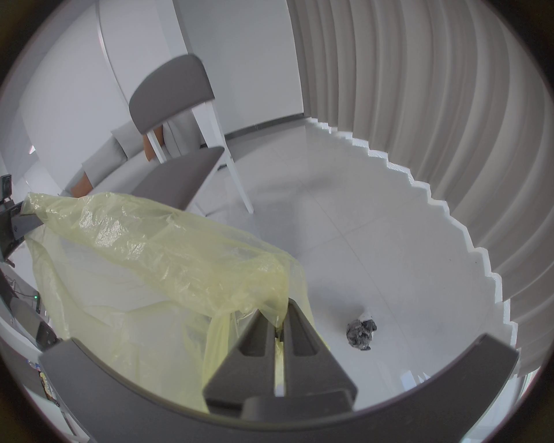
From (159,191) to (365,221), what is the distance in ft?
2.918

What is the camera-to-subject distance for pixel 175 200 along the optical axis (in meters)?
0.339

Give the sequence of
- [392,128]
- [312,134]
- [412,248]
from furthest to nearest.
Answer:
[312,134] > [392,128] > [412,248]

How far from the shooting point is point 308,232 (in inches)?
28.82

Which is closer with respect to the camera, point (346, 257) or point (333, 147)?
point (346, 257)

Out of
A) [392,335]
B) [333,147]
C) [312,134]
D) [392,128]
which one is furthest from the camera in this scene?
[312,134]

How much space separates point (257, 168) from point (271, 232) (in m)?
0.669

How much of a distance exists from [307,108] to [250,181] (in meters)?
1.492

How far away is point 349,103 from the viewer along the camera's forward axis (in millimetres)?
1063

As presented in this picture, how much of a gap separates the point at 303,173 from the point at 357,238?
604 mm

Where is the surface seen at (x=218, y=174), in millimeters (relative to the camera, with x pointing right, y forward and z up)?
(-537, 1281, 431)

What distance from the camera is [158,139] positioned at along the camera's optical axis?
35.12 inches

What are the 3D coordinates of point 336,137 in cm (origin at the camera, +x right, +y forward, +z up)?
(60.4, 134.5, 85.7)

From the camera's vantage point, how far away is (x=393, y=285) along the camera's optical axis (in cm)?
49.0

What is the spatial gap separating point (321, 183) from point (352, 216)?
315mm

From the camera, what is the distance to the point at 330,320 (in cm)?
47.7

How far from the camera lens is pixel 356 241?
651 mm

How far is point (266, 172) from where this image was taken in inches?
44.42

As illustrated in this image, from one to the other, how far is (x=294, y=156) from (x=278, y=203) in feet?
1.868

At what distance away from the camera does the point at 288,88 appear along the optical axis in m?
1.510

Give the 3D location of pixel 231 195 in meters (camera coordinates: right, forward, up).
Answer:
(-0.329, 1.039, 0.188)

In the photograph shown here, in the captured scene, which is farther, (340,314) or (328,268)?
(328,268)

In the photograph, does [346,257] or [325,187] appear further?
[325,187]
